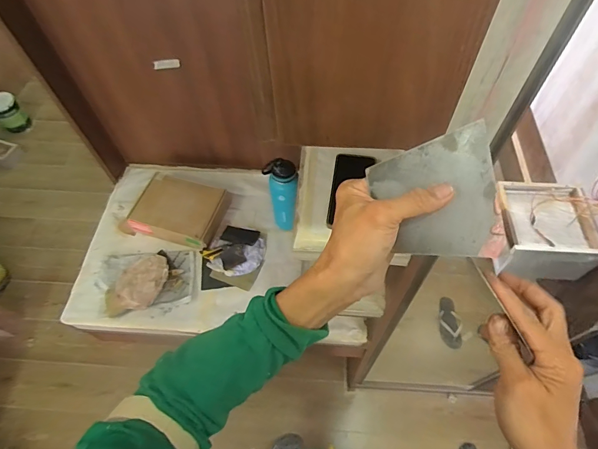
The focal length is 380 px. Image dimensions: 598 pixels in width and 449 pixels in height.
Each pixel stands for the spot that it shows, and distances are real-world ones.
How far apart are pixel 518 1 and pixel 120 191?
4.433 ft

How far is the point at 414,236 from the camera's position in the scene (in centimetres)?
32.1

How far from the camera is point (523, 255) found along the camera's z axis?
153.8cm

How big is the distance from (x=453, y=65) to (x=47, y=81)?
1.212m

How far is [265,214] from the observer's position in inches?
51.11

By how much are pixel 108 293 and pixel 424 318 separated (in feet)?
4.163

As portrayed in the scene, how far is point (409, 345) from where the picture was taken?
169.5 centimetres

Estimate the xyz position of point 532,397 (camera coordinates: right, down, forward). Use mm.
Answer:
(173, 128, 277)

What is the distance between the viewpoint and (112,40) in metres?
1.072

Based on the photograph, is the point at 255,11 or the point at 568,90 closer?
the point at 255,11

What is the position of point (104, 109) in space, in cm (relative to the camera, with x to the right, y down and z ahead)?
(-64.8, -38.3, 128.8)

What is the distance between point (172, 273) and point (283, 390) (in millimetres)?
921

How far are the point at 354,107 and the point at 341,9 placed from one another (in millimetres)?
97

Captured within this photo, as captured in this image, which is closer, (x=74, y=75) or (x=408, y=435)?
(x=74, y=75)

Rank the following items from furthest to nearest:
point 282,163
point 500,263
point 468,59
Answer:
point 500,263 > point 282,163 > point 468,59

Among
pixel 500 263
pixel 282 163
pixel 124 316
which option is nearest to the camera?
pixel 282 163

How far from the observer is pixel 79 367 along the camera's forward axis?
6.026 feet

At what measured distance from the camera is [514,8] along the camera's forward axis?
0.279 metres

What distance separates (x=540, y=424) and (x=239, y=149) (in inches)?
45.36

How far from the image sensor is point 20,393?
1.737 metres

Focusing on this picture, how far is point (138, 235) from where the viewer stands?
48.85 inches

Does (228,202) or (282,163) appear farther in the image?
(228,202)

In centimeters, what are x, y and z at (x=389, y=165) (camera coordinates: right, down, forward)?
(7.8, -5.1, 32.3)
